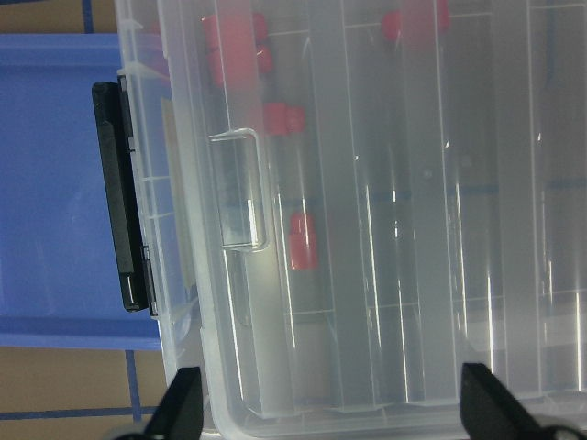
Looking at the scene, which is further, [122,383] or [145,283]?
[122,383]

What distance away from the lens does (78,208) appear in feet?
1.546

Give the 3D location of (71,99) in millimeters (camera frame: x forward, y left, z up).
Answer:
(457, 241, 132)

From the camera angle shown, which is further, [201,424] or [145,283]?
[145,283]

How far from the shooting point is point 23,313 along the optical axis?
0.489 metres

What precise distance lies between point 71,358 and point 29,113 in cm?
28.2

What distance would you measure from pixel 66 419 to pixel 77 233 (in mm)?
230

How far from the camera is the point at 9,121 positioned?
461 mm

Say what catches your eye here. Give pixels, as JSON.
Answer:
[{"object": "red block", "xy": [303, 240]}]

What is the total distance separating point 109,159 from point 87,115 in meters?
0.178

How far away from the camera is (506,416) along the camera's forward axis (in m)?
0.114

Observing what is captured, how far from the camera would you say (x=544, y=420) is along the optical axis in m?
0.275

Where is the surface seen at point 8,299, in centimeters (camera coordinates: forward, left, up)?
(48.7, 33.0, -8.9)

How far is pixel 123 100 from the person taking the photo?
29.9 centimetres

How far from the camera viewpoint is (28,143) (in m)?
0.463

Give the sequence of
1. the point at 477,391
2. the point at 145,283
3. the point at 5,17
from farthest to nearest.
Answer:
the point at 5,17
the point at 145,283
the point at 477,391

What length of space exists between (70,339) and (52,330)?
0.024 meters

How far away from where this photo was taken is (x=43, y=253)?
479mm
